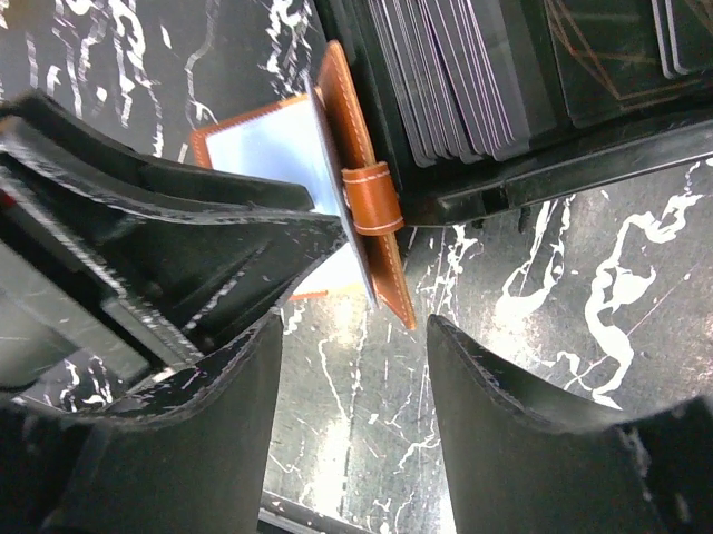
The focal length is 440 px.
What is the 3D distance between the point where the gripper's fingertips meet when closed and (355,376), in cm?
11.6

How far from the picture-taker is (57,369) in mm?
352

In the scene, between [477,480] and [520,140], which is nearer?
[477,480]

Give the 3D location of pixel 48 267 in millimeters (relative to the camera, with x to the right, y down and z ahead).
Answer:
(-93, -1, 128)

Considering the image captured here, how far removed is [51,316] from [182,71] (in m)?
0.163

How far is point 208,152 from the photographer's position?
24.0 cm

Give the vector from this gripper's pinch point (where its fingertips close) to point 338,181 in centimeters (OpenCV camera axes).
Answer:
(-0.6, -5.2, 0.9)

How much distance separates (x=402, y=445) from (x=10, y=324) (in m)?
0.203

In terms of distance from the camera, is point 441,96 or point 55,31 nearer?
point 441,96

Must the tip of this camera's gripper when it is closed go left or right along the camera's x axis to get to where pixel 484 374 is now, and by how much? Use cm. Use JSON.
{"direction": "right", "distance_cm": 2.8}

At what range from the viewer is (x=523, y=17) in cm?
15.9

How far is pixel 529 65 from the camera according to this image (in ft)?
0.533

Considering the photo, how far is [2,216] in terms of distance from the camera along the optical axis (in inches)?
4.77

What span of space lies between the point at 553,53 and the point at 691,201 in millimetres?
84

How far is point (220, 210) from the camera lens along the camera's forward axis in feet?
0.493

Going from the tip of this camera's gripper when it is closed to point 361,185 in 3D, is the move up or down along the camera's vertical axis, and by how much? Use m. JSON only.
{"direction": "up", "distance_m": 0.047}

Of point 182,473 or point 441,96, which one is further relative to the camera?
point 441,96

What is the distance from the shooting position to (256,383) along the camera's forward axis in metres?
0.110

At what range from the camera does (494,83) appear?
0.163 metres

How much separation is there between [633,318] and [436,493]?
0.498 feet

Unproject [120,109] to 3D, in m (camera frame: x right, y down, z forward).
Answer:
(-0.144, -0.097, 0.258)

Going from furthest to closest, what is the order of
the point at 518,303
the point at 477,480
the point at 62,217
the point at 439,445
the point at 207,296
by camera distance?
the point at 439,445 > the point at 518,303 > the point at 207,296 > the point at 62,217 > the point at 477,480

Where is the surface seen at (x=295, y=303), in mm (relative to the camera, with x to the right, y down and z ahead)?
(-38, 18, 256)

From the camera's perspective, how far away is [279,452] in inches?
11.65

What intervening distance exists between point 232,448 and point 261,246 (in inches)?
3.61

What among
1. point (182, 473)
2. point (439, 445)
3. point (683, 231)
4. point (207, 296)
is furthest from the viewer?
point (439, 445)

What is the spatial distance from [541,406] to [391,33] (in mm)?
149
